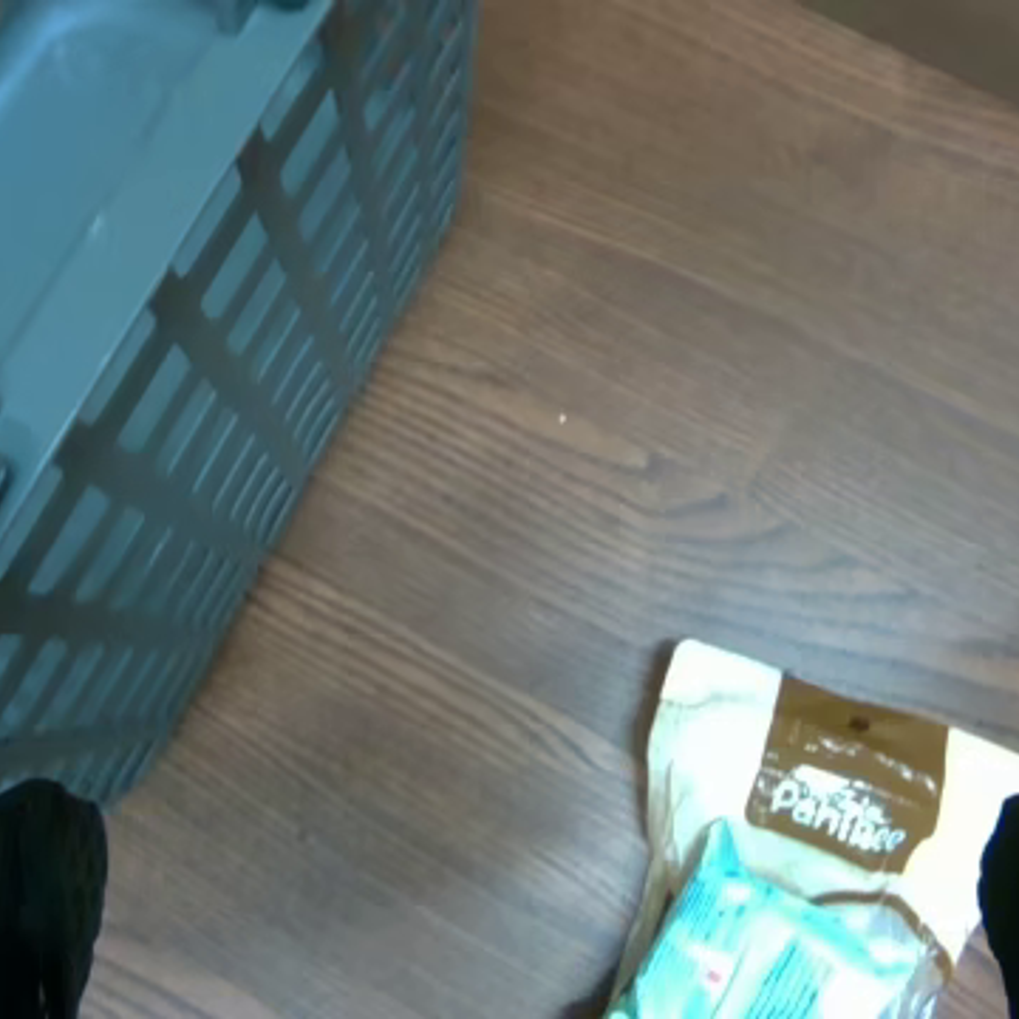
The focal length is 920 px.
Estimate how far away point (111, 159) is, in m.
0.44
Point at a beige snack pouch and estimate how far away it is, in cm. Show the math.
Location: (827, 796)
Edge pixels: (649, 826), (968, 932)
Span in the image = √((968 − 649)² + (932 − 826)²) = 336 px
True span ≈ 12.8 cm
Distance from the camera = focal length × true span ÷ span in the image = 920 × 12.8 ÷ 336 = 35.0 cm
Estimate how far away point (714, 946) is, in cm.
33.4
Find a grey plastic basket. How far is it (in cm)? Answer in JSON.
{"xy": [35, 230], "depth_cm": 42.7}
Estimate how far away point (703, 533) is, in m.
0.42
